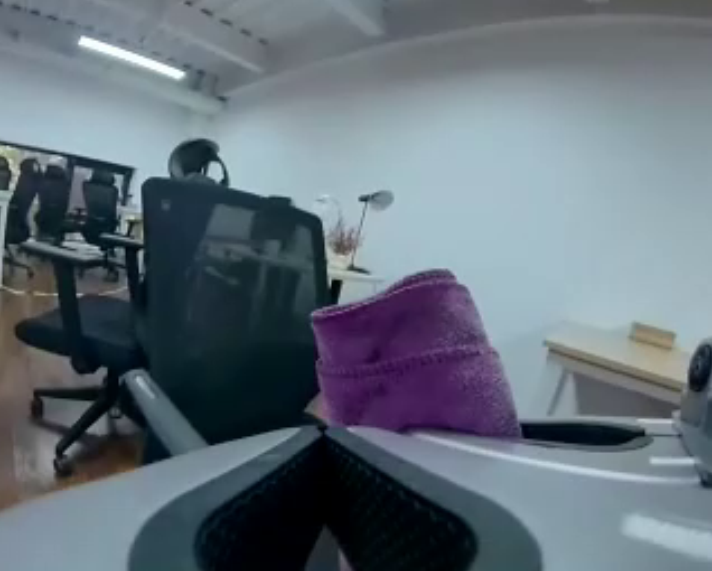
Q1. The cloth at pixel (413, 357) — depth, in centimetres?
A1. About 13.7cm

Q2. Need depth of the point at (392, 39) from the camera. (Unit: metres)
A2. About 2.404m

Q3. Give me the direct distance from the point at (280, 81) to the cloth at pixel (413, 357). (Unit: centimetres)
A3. About 410.5cm

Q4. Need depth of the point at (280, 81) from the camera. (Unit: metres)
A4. About 3.398m

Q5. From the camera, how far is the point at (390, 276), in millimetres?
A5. About 2591mm

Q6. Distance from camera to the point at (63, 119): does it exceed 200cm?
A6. Yes

